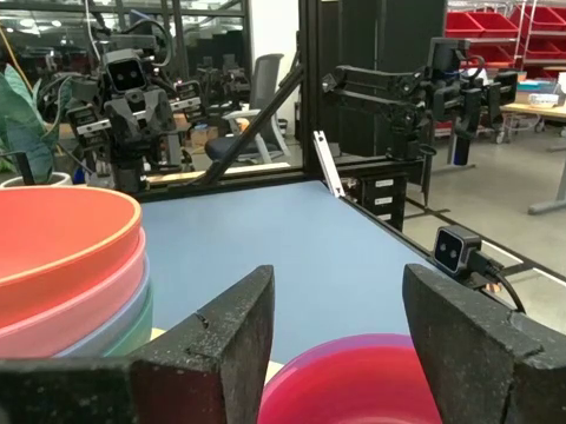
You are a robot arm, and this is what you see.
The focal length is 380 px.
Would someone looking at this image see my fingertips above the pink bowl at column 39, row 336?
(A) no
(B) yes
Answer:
B
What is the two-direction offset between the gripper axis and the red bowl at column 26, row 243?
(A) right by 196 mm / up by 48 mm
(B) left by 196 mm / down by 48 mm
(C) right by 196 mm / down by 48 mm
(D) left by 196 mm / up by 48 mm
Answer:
B
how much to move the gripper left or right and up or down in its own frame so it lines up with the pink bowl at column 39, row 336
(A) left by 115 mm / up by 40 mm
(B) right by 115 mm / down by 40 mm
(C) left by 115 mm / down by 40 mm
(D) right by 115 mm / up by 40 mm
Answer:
C
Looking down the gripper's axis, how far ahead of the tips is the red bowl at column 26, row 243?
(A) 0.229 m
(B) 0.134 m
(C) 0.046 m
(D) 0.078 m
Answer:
B
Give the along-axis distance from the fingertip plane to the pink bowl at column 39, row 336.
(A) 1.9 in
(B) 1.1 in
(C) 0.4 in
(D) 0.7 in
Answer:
B
